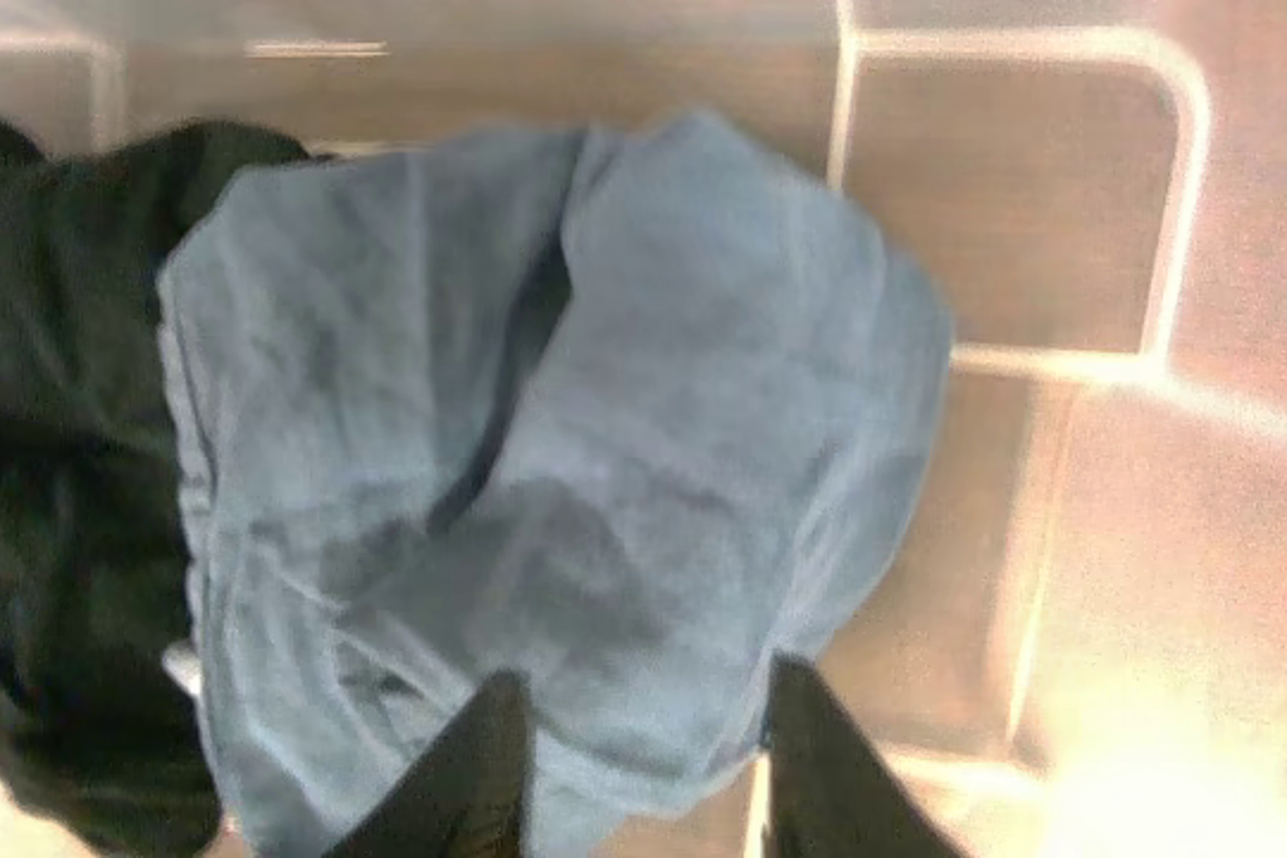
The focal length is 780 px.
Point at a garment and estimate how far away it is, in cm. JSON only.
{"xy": [558, 349], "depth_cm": 14.7}
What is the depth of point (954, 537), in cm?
19.2
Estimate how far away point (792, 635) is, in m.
0.163
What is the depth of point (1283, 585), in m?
0.177
